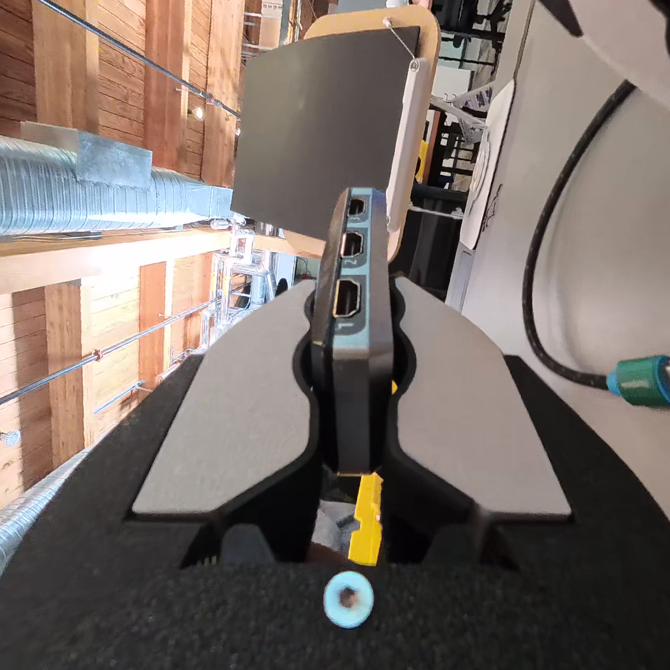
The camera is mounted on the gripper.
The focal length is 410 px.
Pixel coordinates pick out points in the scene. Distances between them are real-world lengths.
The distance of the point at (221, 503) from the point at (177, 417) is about 2.2 cm.
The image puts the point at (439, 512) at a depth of 6.8 cm.
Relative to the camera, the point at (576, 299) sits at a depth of 24.1 cm.
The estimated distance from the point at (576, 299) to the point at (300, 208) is 50.3 cm.
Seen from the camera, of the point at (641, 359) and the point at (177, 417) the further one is the point at (641, 359).
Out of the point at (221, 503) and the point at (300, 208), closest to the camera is the point at (221, 503).
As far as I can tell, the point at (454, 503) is 6.5 cm from the camera.
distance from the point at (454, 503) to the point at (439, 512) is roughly 0.4 cm
